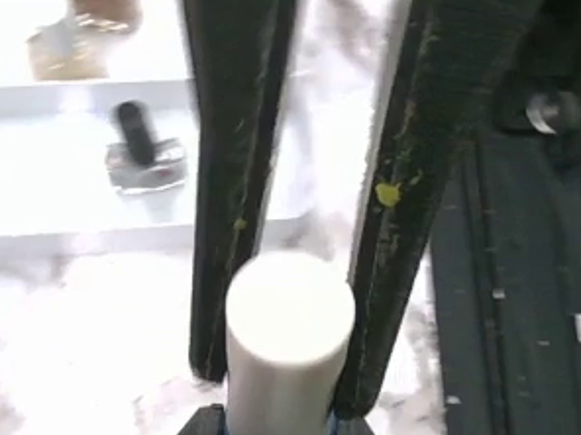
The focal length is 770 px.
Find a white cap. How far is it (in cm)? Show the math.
Pixel: (291, 302)
Endpoints: (228, 358), (344, 358)
Size in the image = 344 - 228 = 116 px
Physical size: about 1.4 cm
Depth = focal length * physical size / size in the image = 770 * 1.4 / 116 = 9.3 cm
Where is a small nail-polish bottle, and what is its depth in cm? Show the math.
Pixel: (142, 163)
Endpoints: (108, 147), (181, 147)
Size in the image = 181 - 108 = 73 px
Physical size: about 3.5 cm
Depth = focal length * physical size / size in the image = 770 * 3.5 / 73 = 36.9 cm
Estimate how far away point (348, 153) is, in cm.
43.4
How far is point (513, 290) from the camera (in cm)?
43.4
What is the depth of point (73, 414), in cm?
38.4
